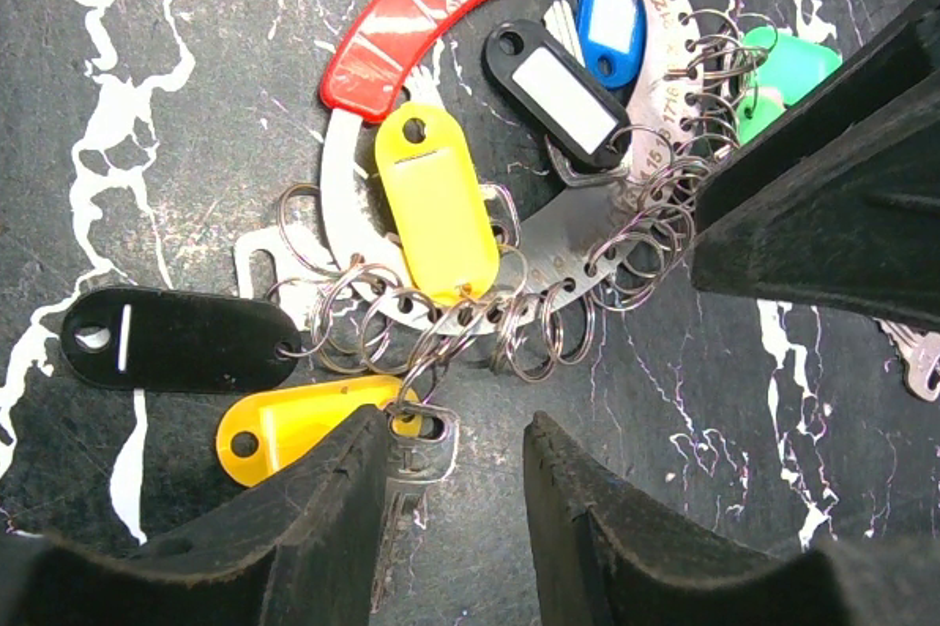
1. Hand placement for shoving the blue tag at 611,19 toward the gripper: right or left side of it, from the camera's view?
right
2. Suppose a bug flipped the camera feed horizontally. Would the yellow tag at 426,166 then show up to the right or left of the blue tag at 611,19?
right
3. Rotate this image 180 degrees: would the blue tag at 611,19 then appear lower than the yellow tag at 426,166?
yes
